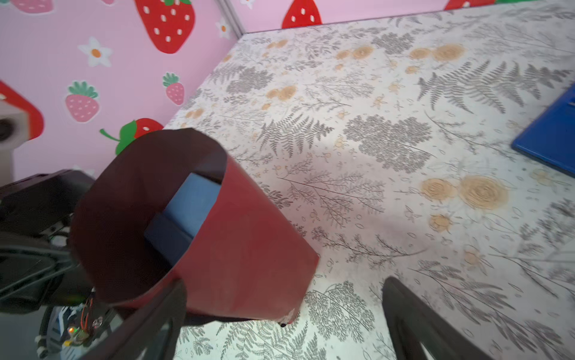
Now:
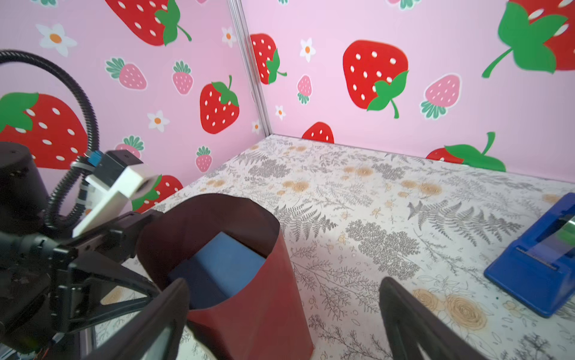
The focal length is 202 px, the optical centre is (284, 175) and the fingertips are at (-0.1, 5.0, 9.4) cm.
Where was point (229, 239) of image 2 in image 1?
[200, 179]
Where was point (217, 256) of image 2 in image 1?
[189, 202]
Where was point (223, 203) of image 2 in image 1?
[172, 141]
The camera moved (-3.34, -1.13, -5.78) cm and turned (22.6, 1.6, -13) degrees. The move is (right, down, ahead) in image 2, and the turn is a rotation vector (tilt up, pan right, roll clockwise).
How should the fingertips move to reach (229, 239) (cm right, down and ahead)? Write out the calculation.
In image 1: (200, 179)
Lens distortion: small
Without the rotation = (200, 179) rotated by (-22.6, -1.6, 13) degrees = (179, 241)
Parallax in x = 179 - 229 = -50 px
Pixels from centre = 179 - 284 = -105 px
Depth = (focal length * move right - pixels from centre * move ahead) / parallax = (202 * (-3.34) - (-105) * (-5.78)) / (-50) = (-674.68 - 606.9) / (-50) = -1281.58 / (-50) = 25.6 cm
Right of the camera: about -7.0 cm
Down from the camera: about 7.7 cm
Offset = (right, down, depth) - fingertips = (-7.0, 7.7, 25.6) - (-0.1, 5.0, 9.4) = (-6.9, 2.7, 16.2) cm
Between the fingers? no
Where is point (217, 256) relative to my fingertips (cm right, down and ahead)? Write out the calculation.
In image 1: (189, 202)
Lens distortion: small
Without the rotation = (189, 202) rotated by (-22.6, -1.6, 13) degrees = (156, 265)
Parallax in x = 156 - 217 = -61 px
Pixels from centre = 156 - 284 = -128 px
Depth = (focal length * move right - pixels from centre * move ahead) / parallax = (202 * (-3.34) - (-128) * (-5.78)) / (-61) = (-674.68 - 739.84) / (-61) = -1414.52 / (-61) = 23.2 cm
Right of the camera: about -7.8 cm
Down from the camera: about 8.9 cm
Offset = (right, down, depth) - fingertips = (-7.8, 8.9, 23.2) - (-0.1, 5.0, 9.4) = (-7.7, 3.9, 13.8) cm
Between the fingers? no
